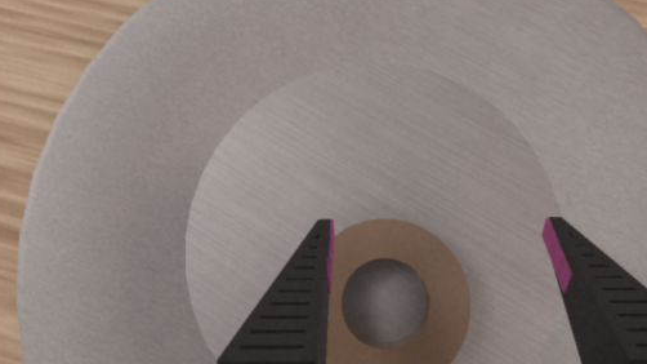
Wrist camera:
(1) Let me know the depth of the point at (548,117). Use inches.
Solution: 8.0 inches
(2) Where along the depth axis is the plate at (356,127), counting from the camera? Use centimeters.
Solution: 21.7 centimeters
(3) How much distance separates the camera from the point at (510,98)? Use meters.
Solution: 0.209 meters
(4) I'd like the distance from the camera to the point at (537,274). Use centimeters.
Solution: 19.9 centimeters
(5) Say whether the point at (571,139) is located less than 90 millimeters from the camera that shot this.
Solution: No
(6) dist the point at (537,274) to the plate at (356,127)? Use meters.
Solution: 0.094 meters
